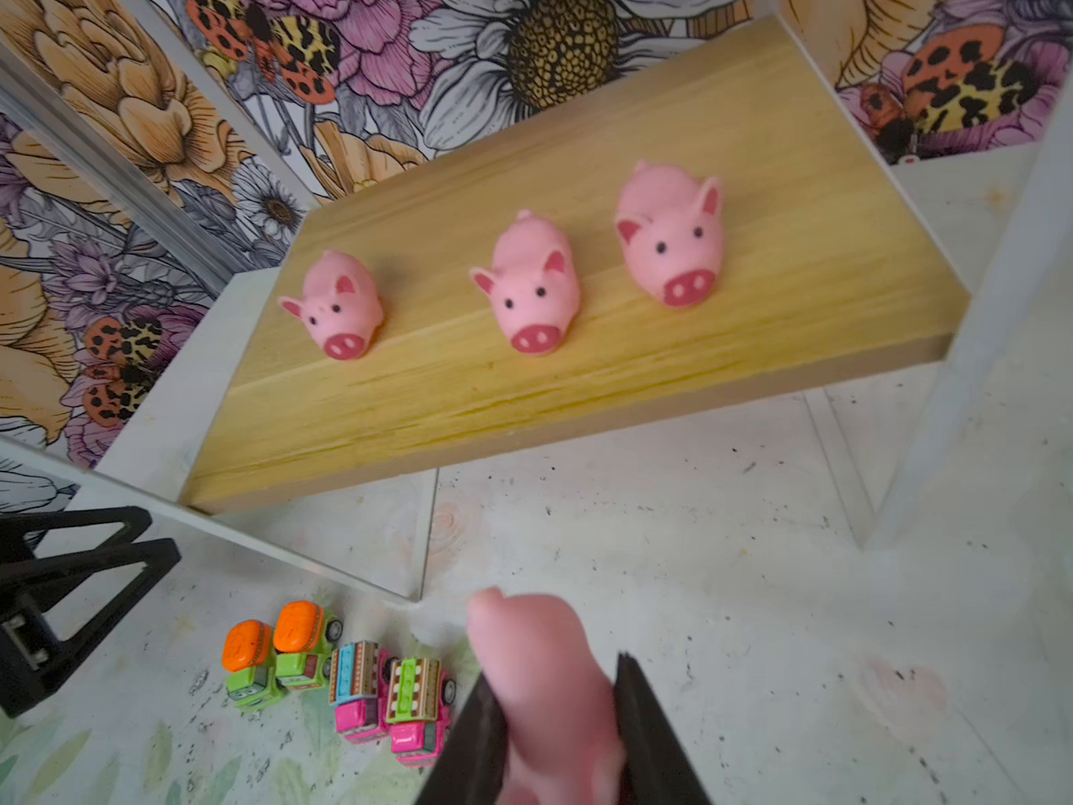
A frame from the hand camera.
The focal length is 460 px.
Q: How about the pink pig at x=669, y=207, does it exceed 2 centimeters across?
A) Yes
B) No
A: A
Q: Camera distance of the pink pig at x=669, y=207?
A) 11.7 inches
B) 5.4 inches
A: B
